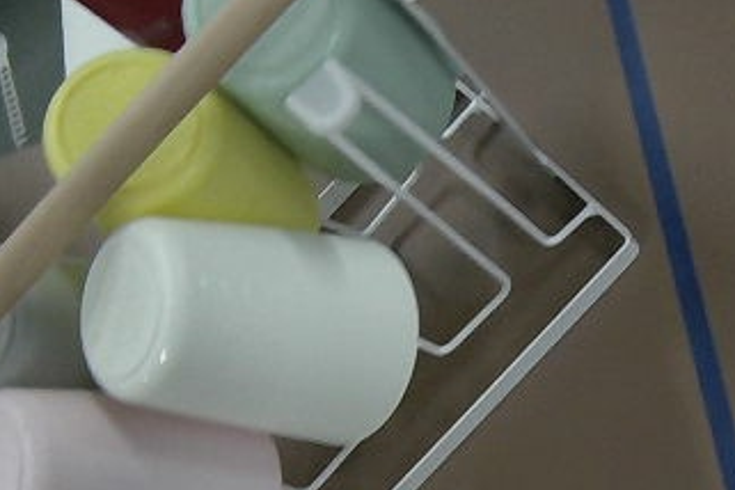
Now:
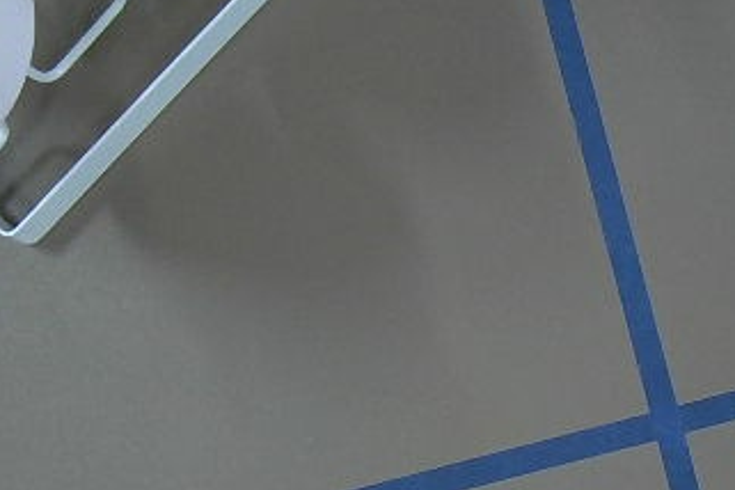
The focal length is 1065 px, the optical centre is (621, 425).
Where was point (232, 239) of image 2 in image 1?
out of view
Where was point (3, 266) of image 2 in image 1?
out of view
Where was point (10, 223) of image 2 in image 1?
out of view
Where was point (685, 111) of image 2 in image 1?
out of view
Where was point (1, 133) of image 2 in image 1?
out of view
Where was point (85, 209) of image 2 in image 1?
out of view
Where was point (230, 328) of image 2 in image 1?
out of view
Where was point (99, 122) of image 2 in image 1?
out of view
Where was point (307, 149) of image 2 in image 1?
out of view
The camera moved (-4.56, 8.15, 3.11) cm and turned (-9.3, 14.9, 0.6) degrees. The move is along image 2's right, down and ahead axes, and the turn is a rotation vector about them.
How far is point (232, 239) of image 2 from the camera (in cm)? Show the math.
Same point in image 1: out of view, so can't triangulate
Estimated depth ~ 38.4 cm
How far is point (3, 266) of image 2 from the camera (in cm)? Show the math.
Same point in image 1: out of view, so can't triangulate
Estimated depth ~ 38.7 cm
